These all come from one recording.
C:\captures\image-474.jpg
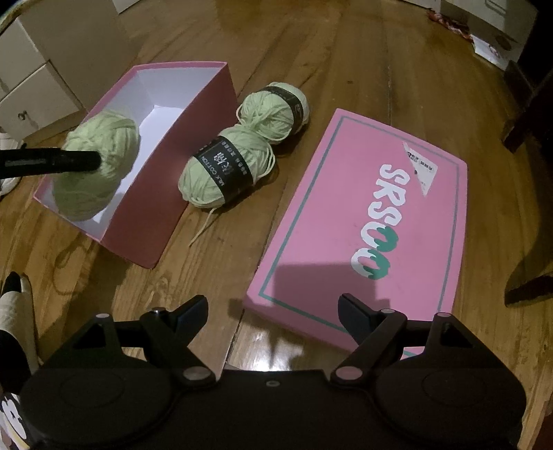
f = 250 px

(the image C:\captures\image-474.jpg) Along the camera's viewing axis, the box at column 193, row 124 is 26.8 cm out.
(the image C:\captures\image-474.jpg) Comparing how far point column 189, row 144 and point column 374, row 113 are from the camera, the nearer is point column 189, row 144.
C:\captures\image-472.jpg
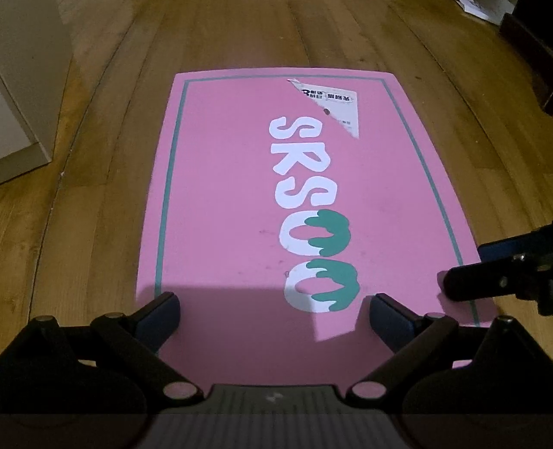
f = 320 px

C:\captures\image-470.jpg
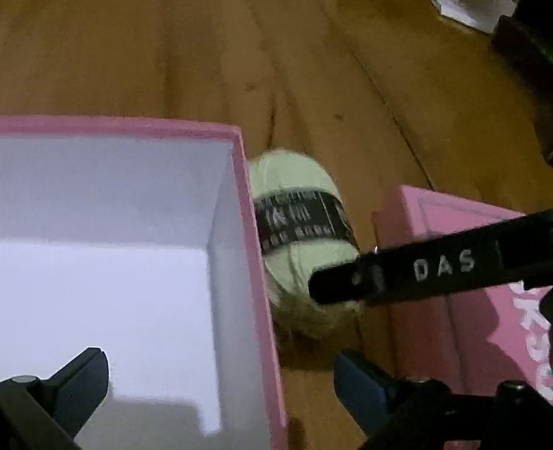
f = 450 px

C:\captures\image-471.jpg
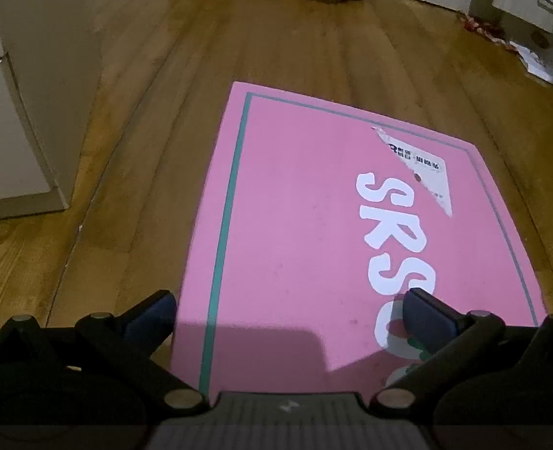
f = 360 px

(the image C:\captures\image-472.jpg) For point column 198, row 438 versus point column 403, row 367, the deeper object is point column 403, row 367.
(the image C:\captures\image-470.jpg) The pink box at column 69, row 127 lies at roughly 22.9 cm from the camera.
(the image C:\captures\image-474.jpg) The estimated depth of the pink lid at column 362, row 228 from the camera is 24.1 cm.
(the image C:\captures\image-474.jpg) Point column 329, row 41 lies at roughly 45.2 cm from the camera.
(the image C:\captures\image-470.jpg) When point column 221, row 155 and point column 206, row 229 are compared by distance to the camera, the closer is point column 221, row 155.
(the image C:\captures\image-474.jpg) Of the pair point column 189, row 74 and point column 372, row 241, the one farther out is point column 189, row 74.
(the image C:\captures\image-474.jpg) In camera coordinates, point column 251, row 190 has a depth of 31.4 cm.
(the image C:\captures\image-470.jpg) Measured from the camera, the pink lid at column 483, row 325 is 26.8 cm away.
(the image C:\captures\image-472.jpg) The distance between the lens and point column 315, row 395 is 6.2 cm.
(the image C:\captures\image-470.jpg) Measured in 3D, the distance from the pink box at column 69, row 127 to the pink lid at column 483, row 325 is 28.0 cm.
